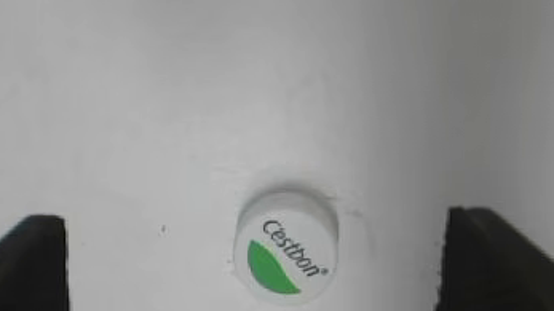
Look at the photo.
the white cap @ (286, 240) grasp width	0.029 meters
